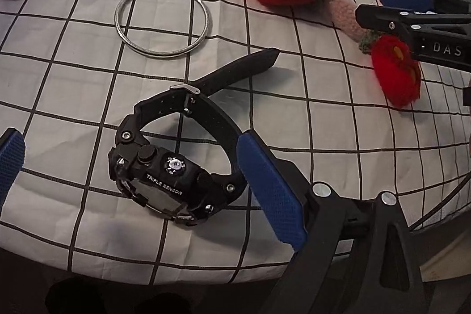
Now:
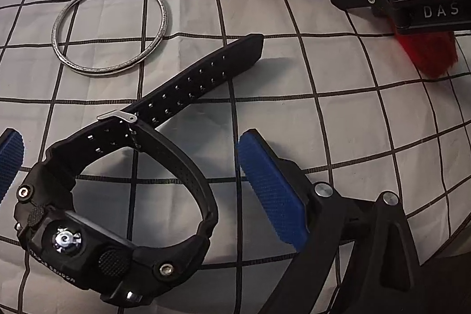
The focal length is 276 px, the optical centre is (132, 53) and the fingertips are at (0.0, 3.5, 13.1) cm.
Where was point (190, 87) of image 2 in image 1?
[226, 77]
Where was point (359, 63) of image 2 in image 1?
[342, 83]
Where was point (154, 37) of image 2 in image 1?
[199, 36]
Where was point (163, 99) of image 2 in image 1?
[211, 82]
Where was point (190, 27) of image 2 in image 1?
[225, 33]
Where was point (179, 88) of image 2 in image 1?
[221, 76]
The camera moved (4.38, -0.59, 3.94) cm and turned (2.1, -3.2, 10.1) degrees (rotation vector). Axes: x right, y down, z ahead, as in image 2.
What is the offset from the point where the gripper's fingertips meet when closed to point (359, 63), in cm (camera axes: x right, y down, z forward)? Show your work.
Same point in image 1: (342, 83)
Lens distortion: too large to triangulate
Estimated depth ≈ 11.9 cm
Right of the camera ≈ 13.2 cm
Down from the camera ≈ 0.6 cm
Offset = (right, down, depth) - fingertips = (13.2, 0.6, 11.9) - (0.0, 3.5, 13.1) = (13.2, -2.9, -1.2) cm
Between the fingers? no
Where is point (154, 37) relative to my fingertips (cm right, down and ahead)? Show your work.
Same point in image 1: (199, 36)
Lens distortion: small
With the camera's turn undone = (199, 36) rotated by (-2.1, 3.2, -10.1) degrees = (212, 33)
Parallax in x = 212 - 154 = 58 px
Pixels from centre = 212 - 132 = 80 px
Depth = (focal length * move right - pixels from centre * move ahead) / parallax = (276 * 4.38 - 80 * 3.94) / 58 = (1208.88 - 315.2) / 58 = 893.68 / 58 = 15.4 cm
Right of the camera = (x - centre x) * depth / focal length = (154 - 132) * 15.4 / 276 = 1.2 cm
Down from the camera = (y - centre y) * depth / focal length = (37 - 53) * 15.4 / 276 = -0.9 cm
Offset = (right, down, depth) - fingertips = (1.2, -0.9, 15.4) - (0.0, 3.5, 13.1) = (1.2, -4.4, 2.3) cm
Between the fingers? no
